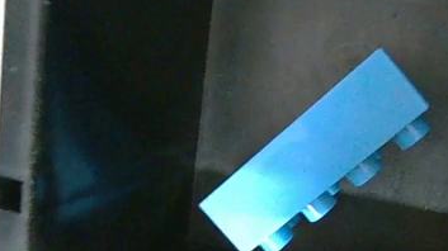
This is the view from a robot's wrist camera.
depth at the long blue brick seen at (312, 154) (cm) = 12.8
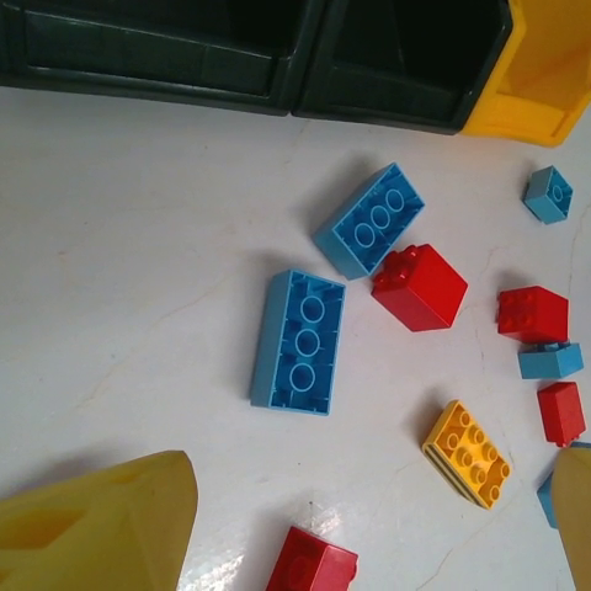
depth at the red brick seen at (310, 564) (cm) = 20.8
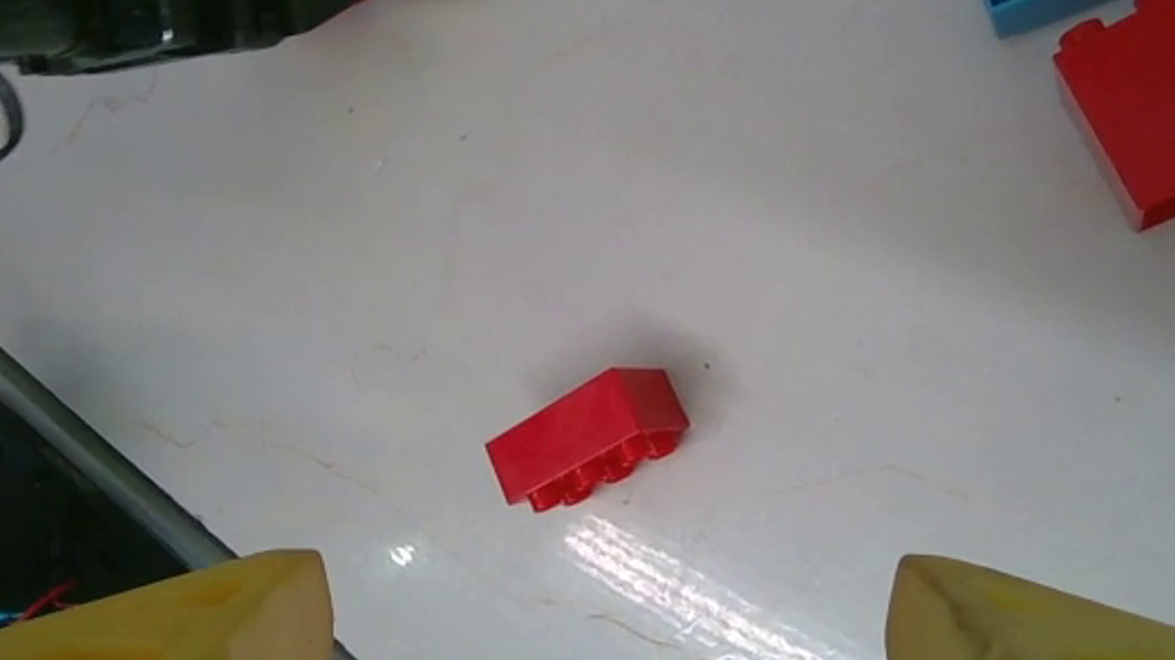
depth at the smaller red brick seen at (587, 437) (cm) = 23.6
